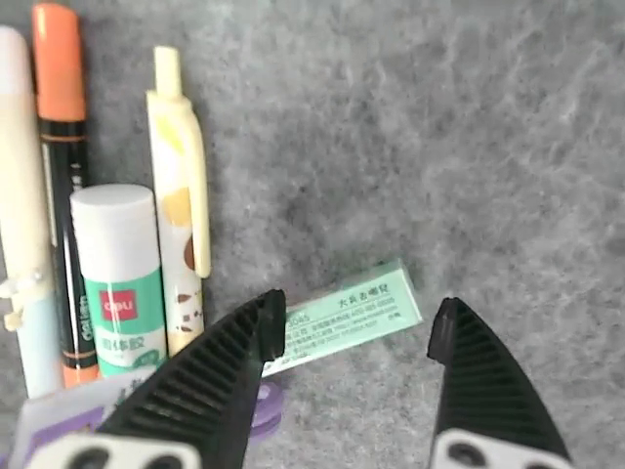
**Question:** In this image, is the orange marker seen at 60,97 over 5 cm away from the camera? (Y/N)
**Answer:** Y

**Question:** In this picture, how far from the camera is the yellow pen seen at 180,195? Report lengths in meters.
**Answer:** ~0.114 m

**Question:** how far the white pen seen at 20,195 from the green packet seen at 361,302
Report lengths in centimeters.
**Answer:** ~9.7 cm

